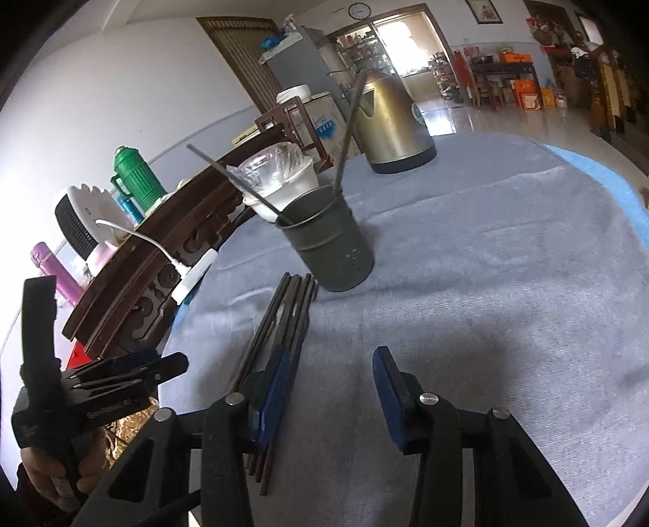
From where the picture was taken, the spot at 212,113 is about 157.7 cm away.
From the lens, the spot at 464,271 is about 22.3 cm away.
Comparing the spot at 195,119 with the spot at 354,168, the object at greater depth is the spot at 195,119.
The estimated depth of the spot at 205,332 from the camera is 36.9 cm.
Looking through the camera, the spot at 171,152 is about 132.4 cm away.
